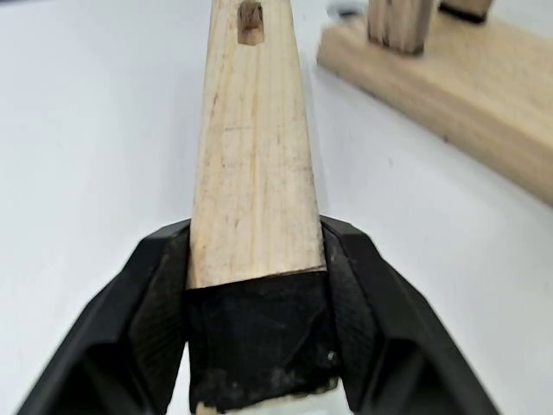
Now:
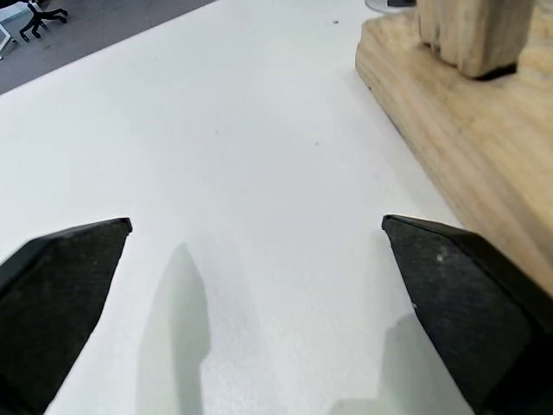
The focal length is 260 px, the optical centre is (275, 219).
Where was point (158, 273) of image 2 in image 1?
[170, 132]
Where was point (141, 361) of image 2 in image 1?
[155, 165]
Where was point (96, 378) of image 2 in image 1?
[127, 167]
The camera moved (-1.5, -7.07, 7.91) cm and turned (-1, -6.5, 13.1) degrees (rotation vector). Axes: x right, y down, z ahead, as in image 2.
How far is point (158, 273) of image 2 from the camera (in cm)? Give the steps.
In image 1: (170, 132)
Lens distortion: small
Without the rotation = (170, 132) rotated by (1, 6.5, -13.1) degrees = (186, 153)
Shift in y = 153 − 273 = -120 px
Pixels from centre = 153 − 219 = -66 px
Depth = (focal length × move down − pixels from centre × move ahead) / shift = (260 × (-7.07) − (-66) × 7.91) / (-120) = (-1838.2 − (-522.06)) / (-120) = -1316.14 / (-120) = 11.0 cm
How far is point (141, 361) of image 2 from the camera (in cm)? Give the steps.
In image 1: (155, 165)
Lens distortion: small
Without the rotation = (155, 165) rotated by (1, 6.5, -13.1) degrees = (180, 187)
Shift in y = 187 − 361 = -174 px
Pixels from centre = 187 − 219 = -32 px
Depth = (focal length × move down − pixels from centre × move ahead) / shift = (260 × (-7.07) − (-32) × 7.91) / (-174) = (-1838.2 − (-253.12)) / (-174) = -1585.08 / (-174) = 9.1 cm
